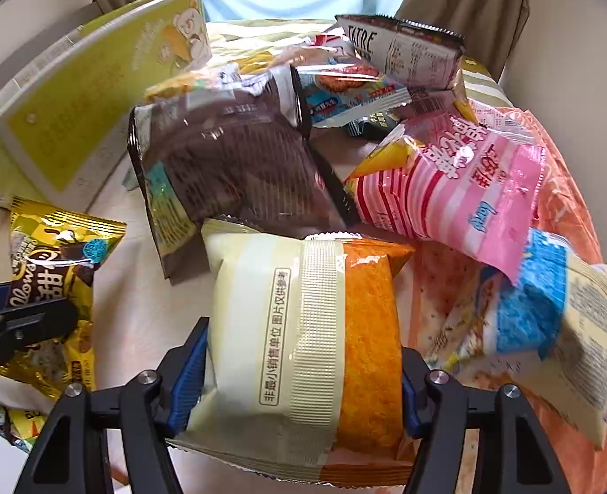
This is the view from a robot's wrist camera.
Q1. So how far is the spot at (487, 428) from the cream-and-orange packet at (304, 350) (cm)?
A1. 7 cm.

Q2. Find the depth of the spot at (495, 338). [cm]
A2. 8 cm.

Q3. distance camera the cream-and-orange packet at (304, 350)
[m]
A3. 0.08 m.

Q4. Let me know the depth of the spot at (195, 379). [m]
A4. 0.08 m.

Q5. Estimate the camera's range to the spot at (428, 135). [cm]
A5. 13 cm.

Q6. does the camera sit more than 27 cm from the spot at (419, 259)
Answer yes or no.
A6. No.

